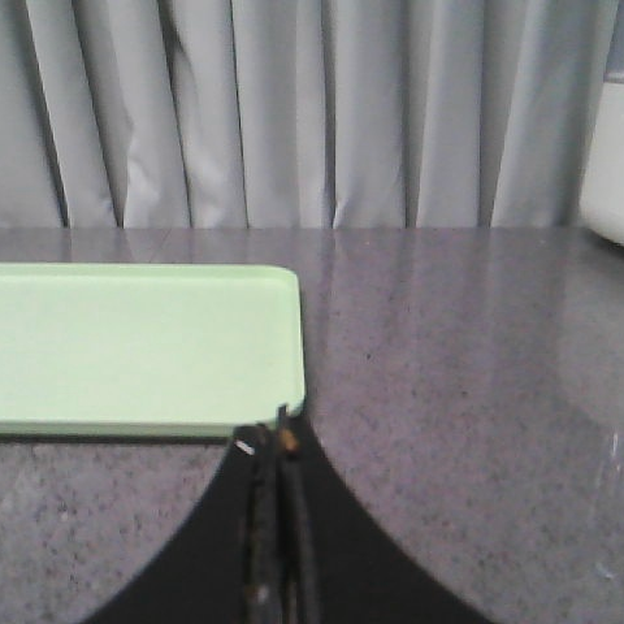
Along where the gripper points, the separation between its tips and the tray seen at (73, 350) is 29.2 cm.
The left-right offset of the tray with respect to the end effector is 13.1 cm to the left.
